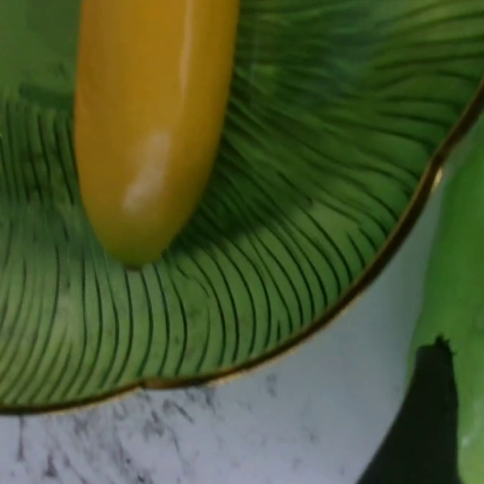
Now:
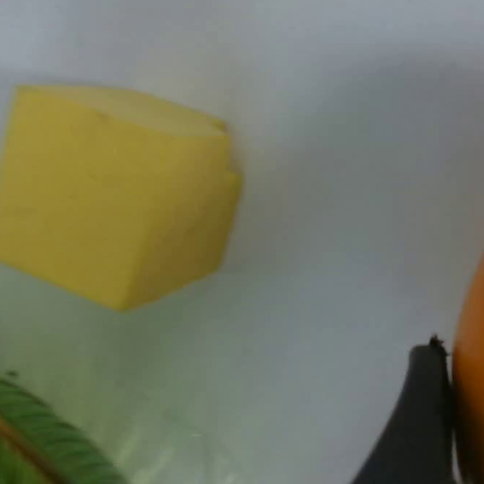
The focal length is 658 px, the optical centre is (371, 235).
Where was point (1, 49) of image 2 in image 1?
out of view
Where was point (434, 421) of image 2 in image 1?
on the gripper
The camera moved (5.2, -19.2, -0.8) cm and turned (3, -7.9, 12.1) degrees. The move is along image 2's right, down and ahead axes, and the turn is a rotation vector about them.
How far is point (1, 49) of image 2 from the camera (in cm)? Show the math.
Same point in image 1: out of view, so can't triangulate
Depth ~ 17.6 cm
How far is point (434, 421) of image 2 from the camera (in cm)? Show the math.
Same point in image 1: it moves with the camera, so can't triangulate
Depth ~ 9.1 cm
